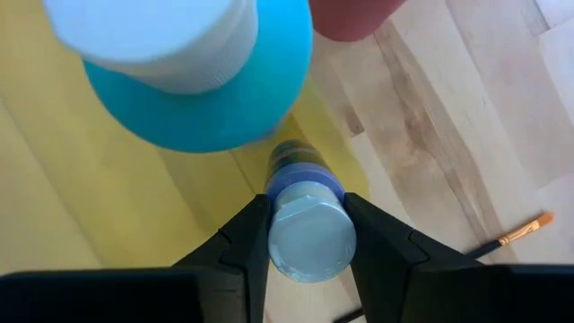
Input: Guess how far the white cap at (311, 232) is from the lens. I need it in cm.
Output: 9
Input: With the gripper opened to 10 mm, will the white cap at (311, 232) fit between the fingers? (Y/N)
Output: N.
